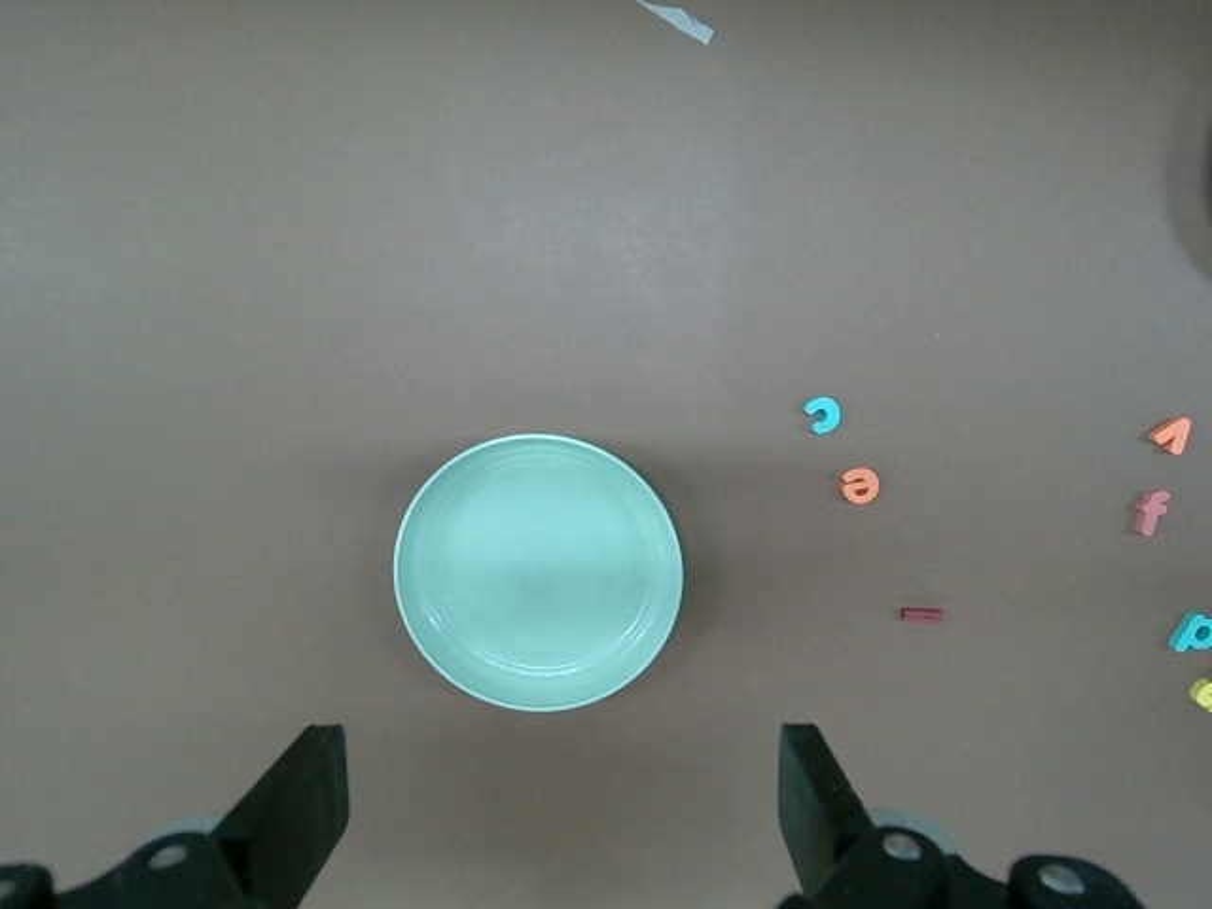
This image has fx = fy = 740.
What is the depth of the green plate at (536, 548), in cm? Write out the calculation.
Actual size ≈ 19.7 cm
Edges: (394, 573), (682, 573)
Apparent size = 682 - 394 = 288 px
Depth = focal length × actual size / apparent size = 740 × 19.7 / 288 = 50.6 cm
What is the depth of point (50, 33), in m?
0.468
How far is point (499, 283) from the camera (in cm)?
49.4
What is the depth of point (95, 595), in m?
0.533
